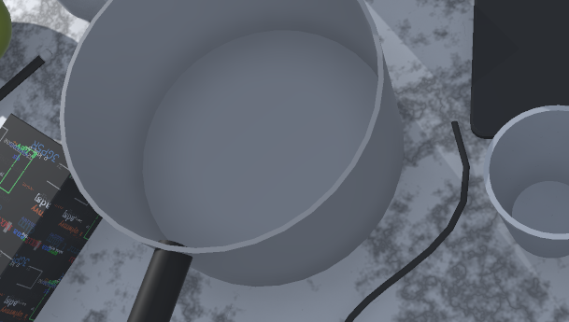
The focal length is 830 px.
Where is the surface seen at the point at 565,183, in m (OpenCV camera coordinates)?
(0.176, 0.014, 0.526)

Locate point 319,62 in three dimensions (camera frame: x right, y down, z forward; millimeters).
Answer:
(25, -71, 600)

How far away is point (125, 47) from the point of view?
1.838ft

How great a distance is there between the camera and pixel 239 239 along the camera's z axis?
0.571 meters

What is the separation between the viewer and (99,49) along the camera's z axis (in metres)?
0.538

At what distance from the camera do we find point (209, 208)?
585 mm

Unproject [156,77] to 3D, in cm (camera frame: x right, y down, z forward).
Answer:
(-9.3, -6.1, 60.5)

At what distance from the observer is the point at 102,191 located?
517 mm

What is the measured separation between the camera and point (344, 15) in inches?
21.31

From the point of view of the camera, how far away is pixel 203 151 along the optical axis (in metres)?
0.601

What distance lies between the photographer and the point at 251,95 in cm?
60.5

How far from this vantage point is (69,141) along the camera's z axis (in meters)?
0.506
